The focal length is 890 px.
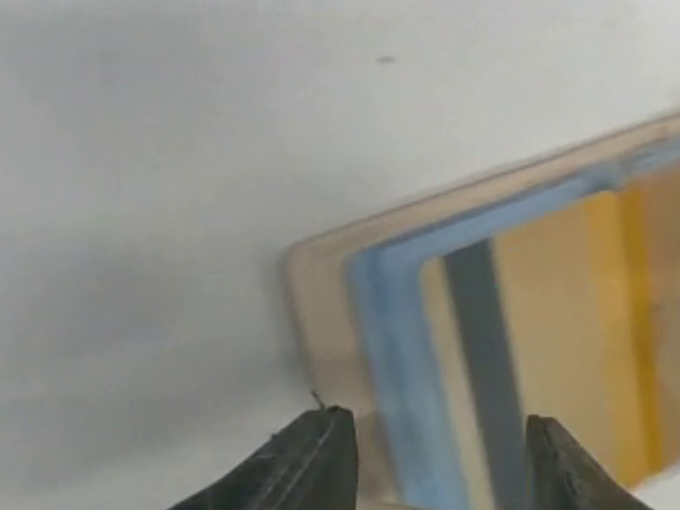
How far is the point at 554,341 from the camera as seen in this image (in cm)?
21.0

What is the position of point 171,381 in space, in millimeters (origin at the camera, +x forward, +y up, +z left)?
(180, -26, 34)

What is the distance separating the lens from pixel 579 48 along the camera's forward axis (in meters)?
0.199

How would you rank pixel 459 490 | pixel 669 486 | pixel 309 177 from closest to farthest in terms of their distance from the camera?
pixel 309 177 < pixel 459 490 < pixel 669 486

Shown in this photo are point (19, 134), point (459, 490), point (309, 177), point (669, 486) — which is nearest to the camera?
point (19, 134)

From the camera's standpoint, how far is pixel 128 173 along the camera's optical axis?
0.168m

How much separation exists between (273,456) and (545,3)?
125mm

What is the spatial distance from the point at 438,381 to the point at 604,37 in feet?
0.291

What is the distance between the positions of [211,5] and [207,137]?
2.4 cm

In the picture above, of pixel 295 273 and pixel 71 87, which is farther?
pixel 295 273

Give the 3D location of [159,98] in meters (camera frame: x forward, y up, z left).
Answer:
(0.167, 0.028, 0.033)

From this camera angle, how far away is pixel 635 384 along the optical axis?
226 millimetres

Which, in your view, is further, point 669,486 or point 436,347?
point 669,486

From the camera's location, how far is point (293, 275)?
0.184 m

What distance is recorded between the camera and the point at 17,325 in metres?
0.167

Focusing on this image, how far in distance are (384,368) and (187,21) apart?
8.2cm

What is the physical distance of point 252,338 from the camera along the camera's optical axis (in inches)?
7.27

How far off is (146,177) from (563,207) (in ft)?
0.310

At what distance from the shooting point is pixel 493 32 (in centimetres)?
18.9

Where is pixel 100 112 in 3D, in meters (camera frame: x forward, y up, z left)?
(0.164, 0.025, 0.042)

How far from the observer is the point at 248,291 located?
0.182 metres

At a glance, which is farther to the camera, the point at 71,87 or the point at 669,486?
the point at 669,486

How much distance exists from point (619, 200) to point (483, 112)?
0.144 ft
